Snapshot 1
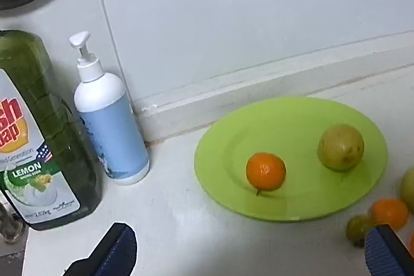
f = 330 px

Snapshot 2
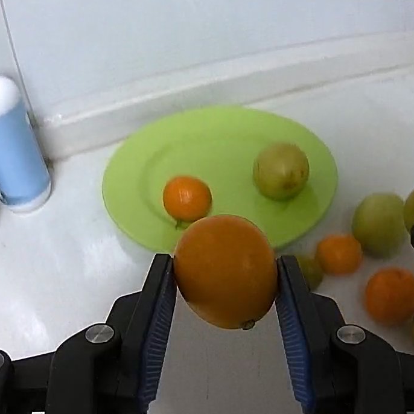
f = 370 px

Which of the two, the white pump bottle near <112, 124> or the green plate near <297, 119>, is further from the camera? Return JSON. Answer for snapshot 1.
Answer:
{"estimate": "green plate"}
